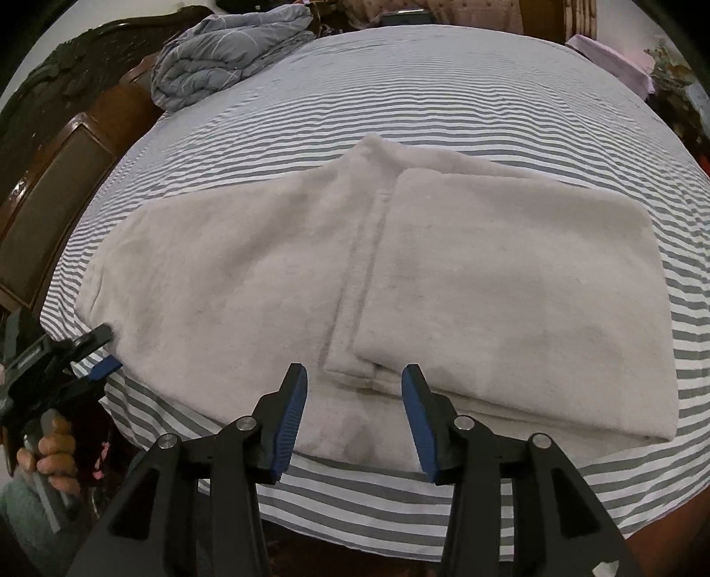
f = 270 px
<question>How far off is the surface at <553, 396> from whoever took this picture?</question>
<answer>Roughly 11.8 cm.</answer>
<question>Check whether the distance from the camera to the surface at <244, 321> exceeds 7.8 cm.</question>
<answer>Yes.</answer>
<question>I want to know how far the surface at <158, 344> is from the camera.</question>
<answer>Roughly 19.6 cm.</answer>
<question>What depth does the camera see the surface at <268, 173> at?</question>
<answer>Roughly 26.9 cm.</answer>
<question>What is the distance between the camera and the surface at <373, 362>?</question>
<answer>Roughly 15.3 cm.</answer>
<question>Tell me how far into the scene the surface at <441, 419> sits, measured from the camera.</question>
<answer>Roughly 7.7 cm.</answer>
<question>The surface at <195, 332> is how far from the camera?</question>
<answer>Roughly 19.4 cm.</answer>
<question>Report the point-to-point distance between the surface at <244, 321> and the surface at <553, 396>.</question>
<answer>Roughly 20.9 cm.</answer>
